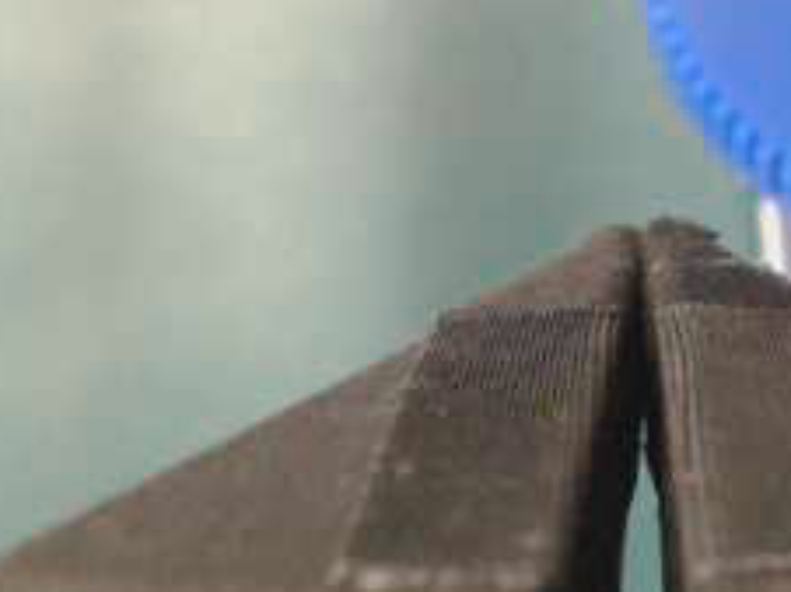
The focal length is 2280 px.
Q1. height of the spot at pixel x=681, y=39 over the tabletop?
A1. ~2.0 in.

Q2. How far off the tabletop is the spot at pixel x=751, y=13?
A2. ~2.0 in.

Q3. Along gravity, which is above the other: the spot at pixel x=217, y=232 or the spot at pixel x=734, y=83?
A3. The spot at pixel x=734, y=83.

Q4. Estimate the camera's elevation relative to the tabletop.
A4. ~12.8 in.

